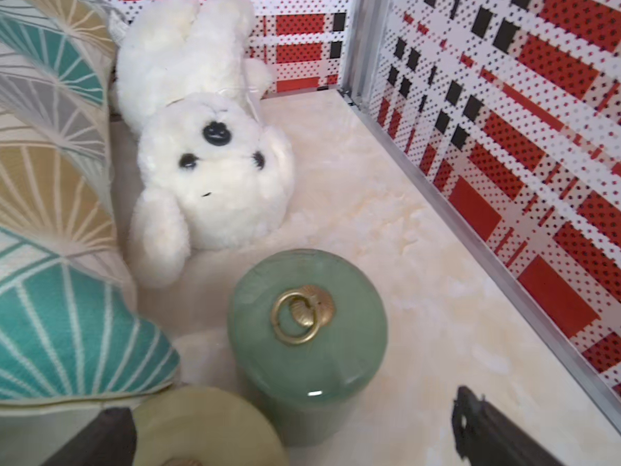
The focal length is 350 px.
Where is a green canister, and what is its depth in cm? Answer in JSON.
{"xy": [305, 315], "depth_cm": 17.1}
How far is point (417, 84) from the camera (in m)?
0.441
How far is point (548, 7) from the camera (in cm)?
28.6
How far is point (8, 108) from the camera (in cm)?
19.2
